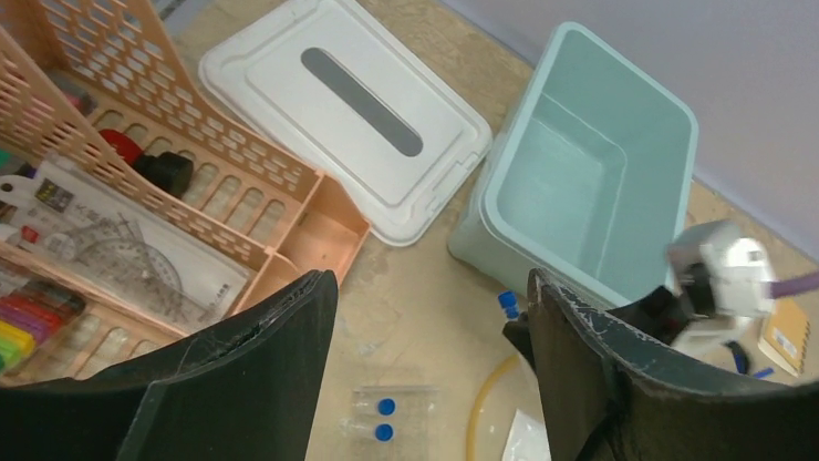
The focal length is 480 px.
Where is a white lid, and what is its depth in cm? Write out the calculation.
Position in the image: (312, 73)
Edges: (255, 22), (453, 194)
Size in pixels = √((453 - 255)² + (194 - 22)²) = 262 px
Physical size ≈ 28.9 cm
Distance from the camera = focal length × physical size / size in pixels = 480 × 28.9 / 262 = 52.9 cm
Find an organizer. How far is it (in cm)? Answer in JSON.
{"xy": [68, 18], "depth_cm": 35.2}
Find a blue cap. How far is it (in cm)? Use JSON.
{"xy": [384, 430], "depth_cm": 36.8}
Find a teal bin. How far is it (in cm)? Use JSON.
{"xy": [577, 205], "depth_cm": 63.1}
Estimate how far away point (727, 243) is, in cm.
23.4
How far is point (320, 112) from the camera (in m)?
0.510
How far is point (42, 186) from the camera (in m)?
0.362
